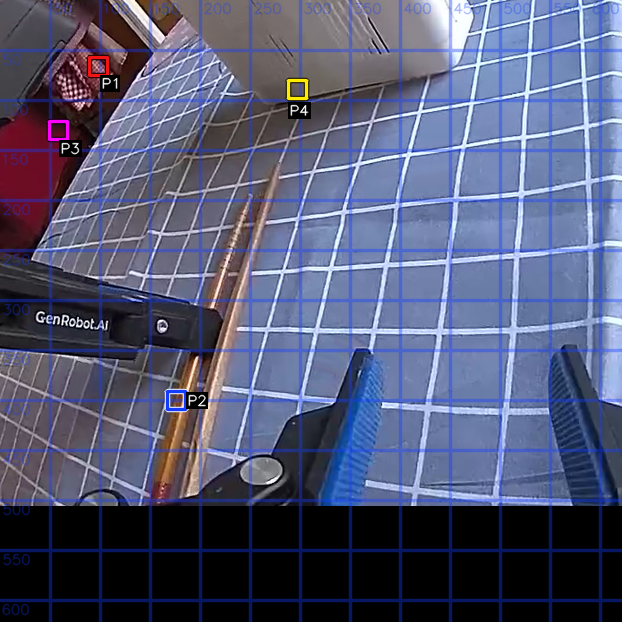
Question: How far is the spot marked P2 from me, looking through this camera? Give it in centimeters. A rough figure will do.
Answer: From where the picture was taken, the spot marked P2 is about 23cm away.

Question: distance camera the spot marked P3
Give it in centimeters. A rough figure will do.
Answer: The spot marked P3 appears at a camera distance of 145cm.

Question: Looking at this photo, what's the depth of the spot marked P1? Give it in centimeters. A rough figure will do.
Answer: The distance from the camera to the spot marked P1 comes out to 133cm.

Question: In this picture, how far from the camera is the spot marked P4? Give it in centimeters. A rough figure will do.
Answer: The spot marked P4 appears at a camera distance of 30cm.

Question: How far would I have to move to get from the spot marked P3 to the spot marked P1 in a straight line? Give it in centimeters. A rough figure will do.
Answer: In the real scene, the spot marked P3 and the spot marked P1 are separated by 24cm, point to point.

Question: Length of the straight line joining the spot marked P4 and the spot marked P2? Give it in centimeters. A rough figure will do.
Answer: Straight-line distance, the spot marked P4 to the spot marked P2: 18cm.

